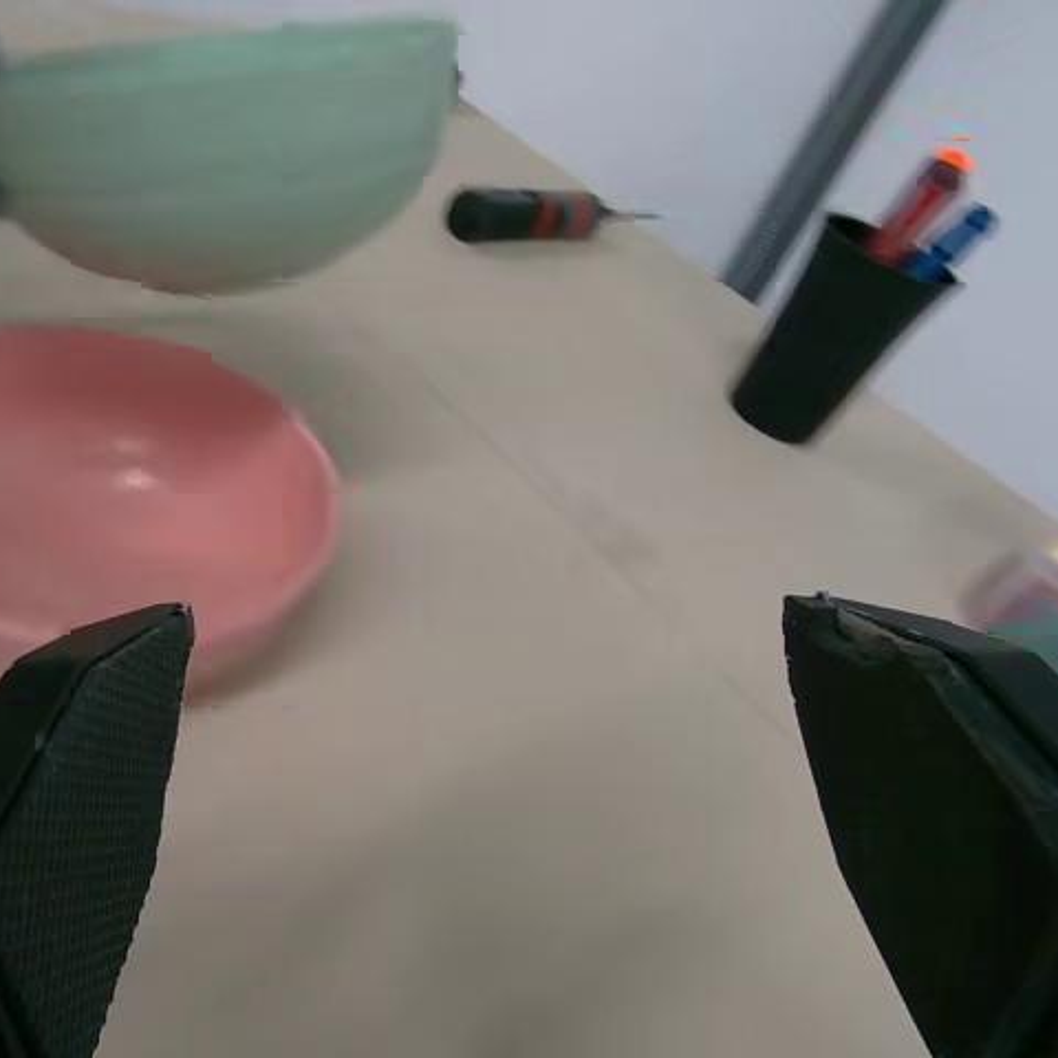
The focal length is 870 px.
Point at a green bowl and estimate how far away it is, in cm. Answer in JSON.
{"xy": [206, 164], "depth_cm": 20.7}
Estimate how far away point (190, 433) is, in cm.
30.4
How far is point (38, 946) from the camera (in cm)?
6.3
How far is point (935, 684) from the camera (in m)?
0.070
